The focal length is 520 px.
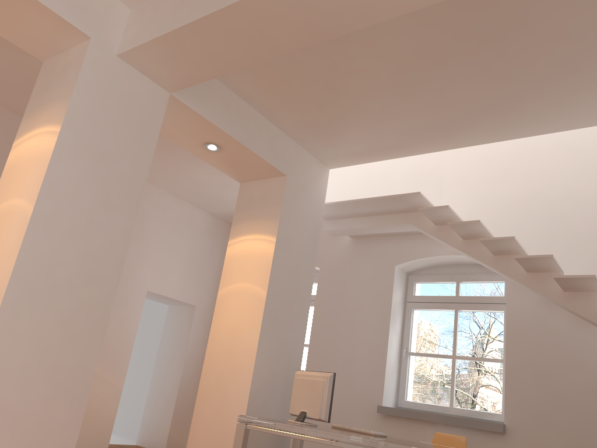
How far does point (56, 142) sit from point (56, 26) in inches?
32.5

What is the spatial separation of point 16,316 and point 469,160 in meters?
5.04

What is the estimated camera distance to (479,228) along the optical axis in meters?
4.81

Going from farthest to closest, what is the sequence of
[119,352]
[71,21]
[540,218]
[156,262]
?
[156,262], [119,352], [540,218], [71,21]

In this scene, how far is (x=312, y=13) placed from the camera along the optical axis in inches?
116

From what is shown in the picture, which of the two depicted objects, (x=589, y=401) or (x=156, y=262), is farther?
(x=156, y=262)

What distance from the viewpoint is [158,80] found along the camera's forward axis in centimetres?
385

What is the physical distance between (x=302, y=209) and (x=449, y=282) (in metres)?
2.12

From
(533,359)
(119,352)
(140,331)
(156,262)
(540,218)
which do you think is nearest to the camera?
(533,359)

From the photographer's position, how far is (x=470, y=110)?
14.1ft

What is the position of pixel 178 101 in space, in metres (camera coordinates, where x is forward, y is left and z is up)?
(4.09, 0.95, 0.97)

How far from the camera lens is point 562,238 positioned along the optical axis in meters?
5.26

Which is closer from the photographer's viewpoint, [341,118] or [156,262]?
[341,118]

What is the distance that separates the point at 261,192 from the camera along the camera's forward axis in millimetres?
5266

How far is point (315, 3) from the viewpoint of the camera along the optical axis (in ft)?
9.41

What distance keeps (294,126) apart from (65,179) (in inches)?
92.5

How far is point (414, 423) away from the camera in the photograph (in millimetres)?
5470

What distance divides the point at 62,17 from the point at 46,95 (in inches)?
21.8

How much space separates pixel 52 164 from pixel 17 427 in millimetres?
1547

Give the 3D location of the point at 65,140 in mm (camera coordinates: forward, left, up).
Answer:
(3281, 1478, 531)

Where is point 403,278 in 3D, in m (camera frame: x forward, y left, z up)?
(6.43, -1.31, -0.68)

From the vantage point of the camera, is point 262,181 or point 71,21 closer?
point 71,21

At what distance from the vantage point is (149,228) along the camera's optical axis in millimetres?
6974
